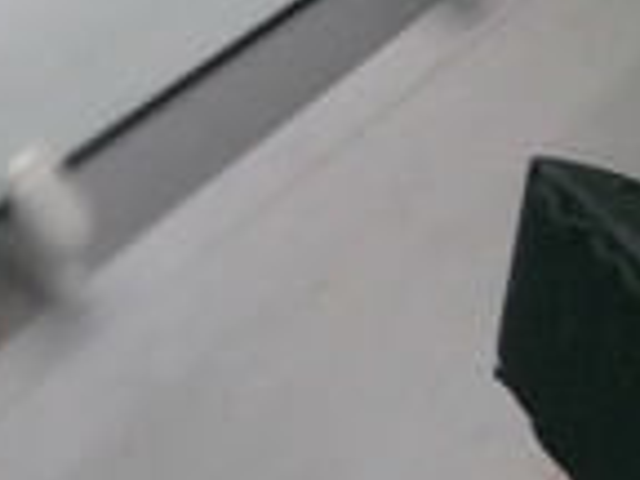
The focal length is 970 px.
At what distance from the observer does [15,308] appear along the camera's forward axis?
0.211m

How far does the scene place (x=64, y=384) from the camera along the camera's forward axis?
20.0 centimetres

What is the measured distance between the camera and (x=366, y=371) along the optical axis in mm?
218

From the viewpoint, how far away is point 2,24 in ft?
0.641

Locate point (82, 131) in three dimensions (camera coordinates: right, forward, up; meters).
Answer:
(-0.051, 0.204, 0.023)

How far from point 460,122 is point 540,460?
4.11 inches

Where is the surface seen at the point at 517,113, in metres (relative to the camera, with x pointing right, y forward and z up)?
(0.054, 0.287, 0.035)

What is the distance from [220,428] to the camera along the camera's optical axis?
20.1 centimetres

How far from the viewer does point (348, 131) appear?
269 mm

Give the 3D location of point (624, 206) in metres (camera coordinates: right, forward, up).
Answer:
(0.030, 0.103, 0.003)

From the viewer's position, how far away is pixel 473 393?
0.221 m

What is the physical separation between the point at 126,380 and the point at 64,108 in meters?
0.060

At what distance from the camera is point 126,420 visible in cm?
19.8

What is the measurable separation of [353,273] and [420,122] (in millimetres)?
60

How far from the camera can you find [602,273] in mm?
99
